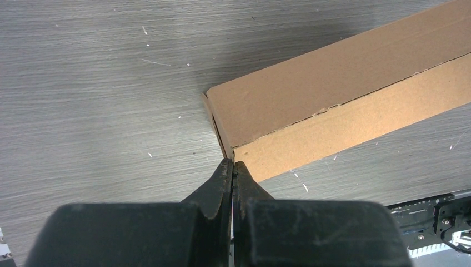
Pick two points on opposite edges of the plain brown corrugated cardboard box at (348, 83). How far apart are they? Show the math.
Physical span ≈ 8.0 cm
Edges: (334, 43), (369, 139)
Span in pixels = √((369 − 334)² + (139 − 43)²) = 102 px
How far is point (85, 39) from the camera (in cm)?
29.5
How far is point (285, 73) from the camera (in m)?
0.172
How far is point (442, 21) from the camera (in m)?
0.182
